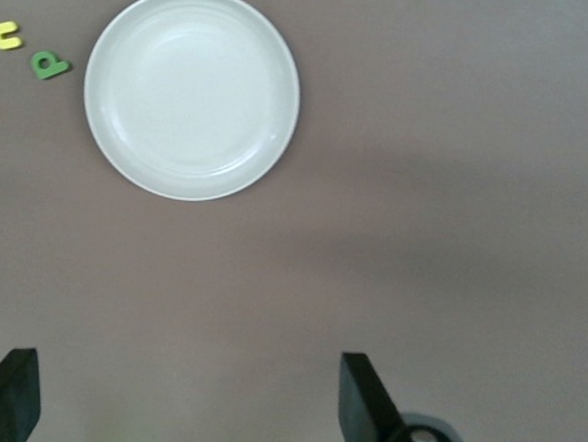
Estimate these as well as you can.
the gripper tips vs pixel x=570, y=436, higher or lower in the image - Higher.
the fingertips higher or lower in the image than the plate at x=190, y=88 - Lower.
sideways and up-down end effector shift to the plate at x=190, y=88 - Left: 0.022 meters and up: 0.105 meters.
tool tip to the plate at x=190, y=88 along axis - 0.346 meters.
